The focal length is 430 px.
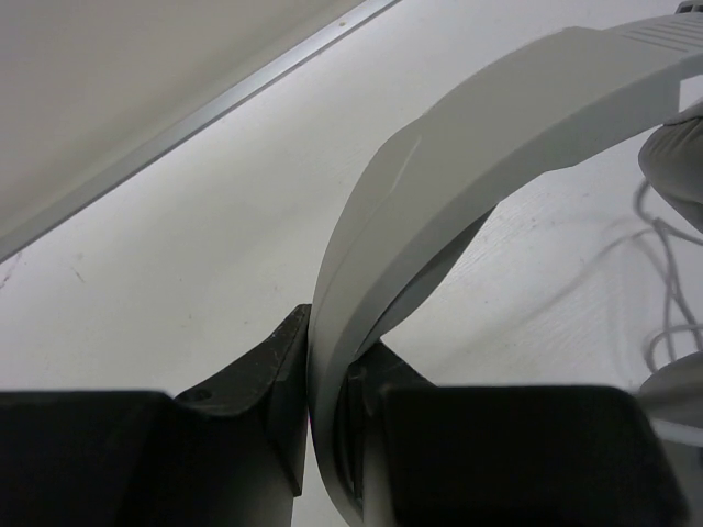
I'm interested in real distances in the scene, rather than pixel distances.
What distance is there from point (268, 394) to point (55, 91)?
1.484 feet

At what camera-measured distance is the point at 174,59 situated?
44.3 cm

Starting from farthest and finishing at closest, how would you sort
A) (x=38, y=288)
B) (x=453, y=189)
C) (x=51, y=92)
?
(x=38, y=288), (x=51, y=92), (x=453, y=189)

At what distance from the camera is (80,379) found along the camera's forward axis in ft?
1.425

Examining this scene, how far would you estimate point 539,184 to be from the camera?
0.432m

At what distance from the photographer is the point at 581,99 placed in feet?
0.243

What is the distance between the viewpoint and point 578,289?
0.407 m

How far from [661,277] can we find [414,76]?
321 mm

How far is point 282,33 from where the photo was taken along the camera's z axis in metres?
0.497

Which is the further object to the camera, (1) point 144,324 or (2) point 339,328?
(1) point 144,324

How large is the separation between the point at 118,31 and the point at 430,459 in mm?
469

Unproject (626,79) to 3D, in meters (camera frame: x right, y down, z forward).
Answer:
(0.047, -0.033, 0.073)

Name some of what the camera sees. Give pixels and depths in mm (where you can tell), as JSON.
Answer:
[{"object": "earcup", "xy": [676, 159]}, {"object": "headband", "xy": [439, 176], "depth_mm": 86}]

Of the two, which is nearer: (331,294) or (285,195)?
(331,294)

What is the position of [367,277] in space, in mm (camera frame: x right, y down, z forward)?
(3, 2, 90)

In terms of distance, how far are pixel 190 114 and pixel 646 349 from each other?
53.0cm

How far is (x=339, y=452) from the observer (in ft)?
0.346

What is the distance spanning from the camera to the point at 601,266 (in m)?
0.410
